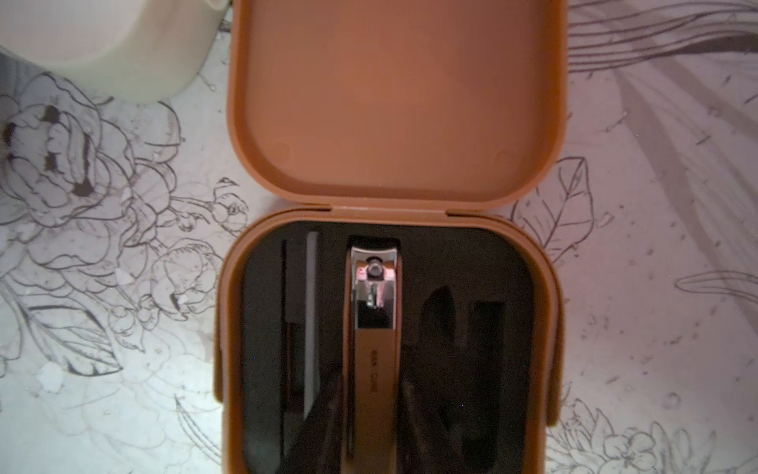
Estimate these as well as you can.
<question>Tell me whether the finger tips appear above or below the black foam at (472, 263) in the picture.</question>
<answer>In the picture, the finger tips are below the black foam at (472, 263).</answer>
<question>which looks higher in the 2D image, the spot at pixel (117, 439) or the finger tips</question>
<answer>In the 2D image, the finger tips appear higher than the spot at pixel (117, 439).</answer>
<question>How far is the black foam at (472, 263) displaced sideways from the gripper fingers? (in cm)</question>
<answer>It's 3.3 cm to the right.</answer>
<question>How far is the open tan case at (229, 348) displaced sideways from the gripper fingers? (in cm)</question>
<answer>It's 5.0 cm to the left.</answer>
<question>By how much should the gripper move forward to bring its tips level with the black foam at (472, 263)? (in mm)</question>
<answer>13 mm more.</answer>
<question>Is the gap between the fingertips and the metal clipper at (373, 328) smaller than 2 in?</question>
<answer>Yes.</answer>
